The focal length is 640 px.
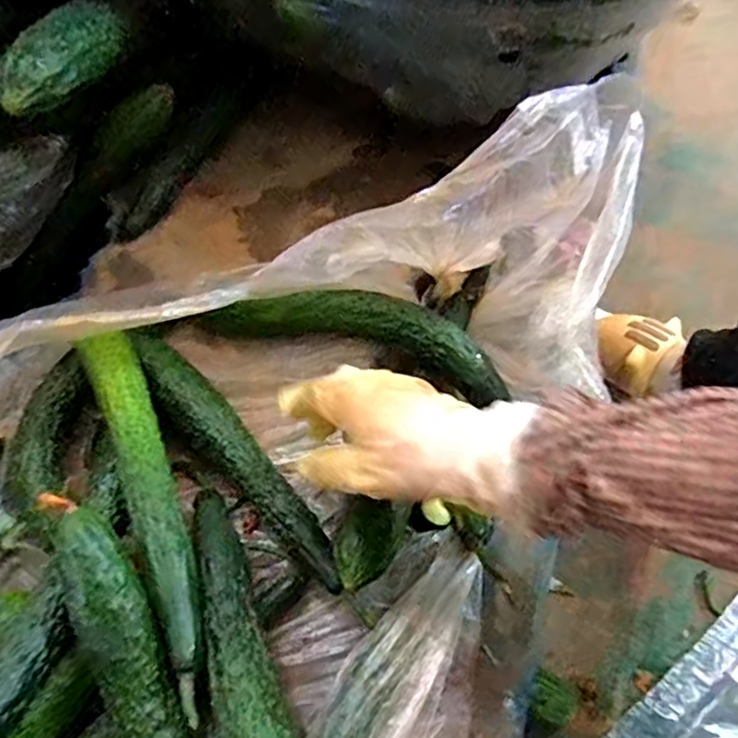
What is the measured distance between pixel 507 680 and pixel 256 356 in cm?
28.3

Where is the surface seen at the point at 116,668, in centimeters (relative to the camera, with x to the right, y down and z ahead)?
(-13.4, 15.9, 33.9)

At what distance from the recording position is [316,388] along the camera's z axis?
0.368 m

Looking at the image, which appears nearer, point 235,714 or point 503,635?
point 235,714

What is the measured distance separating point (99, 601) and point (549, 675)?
0.345 meters

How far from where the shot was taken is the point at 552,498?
0.292 m

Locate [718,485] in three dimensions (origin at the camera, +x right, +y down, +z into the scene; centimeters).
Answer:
(15.2, 5.0, 27.8)

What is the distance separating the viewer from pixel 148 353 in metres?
0.459

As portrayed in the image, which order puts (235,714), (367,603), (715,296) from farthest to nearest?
(715,296) > (367,603) > (235,714)

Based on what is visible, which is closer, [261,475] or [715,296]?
[261,475]

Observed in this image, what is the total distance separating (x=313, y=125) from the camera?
0.573 m

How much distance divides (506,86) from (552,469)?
0.355 metres

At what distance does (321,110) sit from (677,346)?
37.5 cm

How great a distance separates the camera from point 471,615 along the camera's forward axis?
39.9 cm

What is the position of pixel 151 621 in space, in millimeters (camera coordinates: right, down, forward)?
(-118, 138, 348)

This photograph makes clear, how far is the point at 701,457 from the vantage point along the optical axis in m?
0.283

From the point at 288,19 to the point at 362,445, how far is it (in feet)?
1.209

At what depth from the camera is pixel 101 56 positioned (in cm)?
44.5

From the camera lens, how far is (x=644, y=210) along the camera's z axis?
2.411 feet

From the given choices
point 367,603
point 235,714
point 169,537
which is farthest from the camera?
point 367,603

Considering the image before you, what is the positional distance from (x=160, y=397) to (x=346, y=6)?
0.329 meters

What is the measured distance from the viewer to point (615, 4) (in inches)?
18.95
